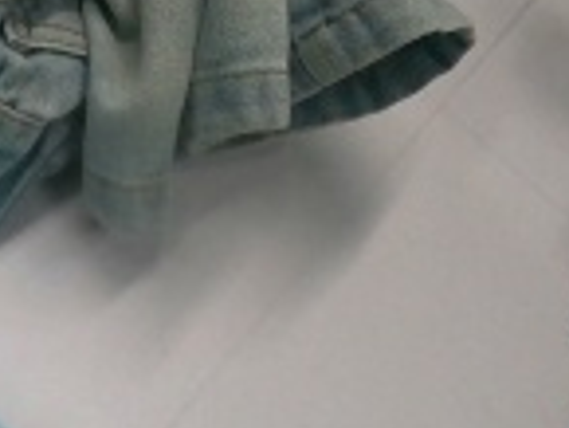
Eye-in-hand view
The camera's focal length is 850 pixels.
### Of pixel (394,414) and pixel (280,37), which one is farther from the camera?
pixel (394,414)

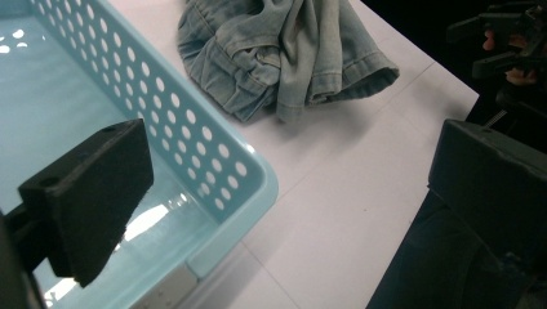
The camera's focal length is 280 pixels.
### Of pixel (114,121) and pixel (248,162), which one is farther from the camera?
pixel (114,121)

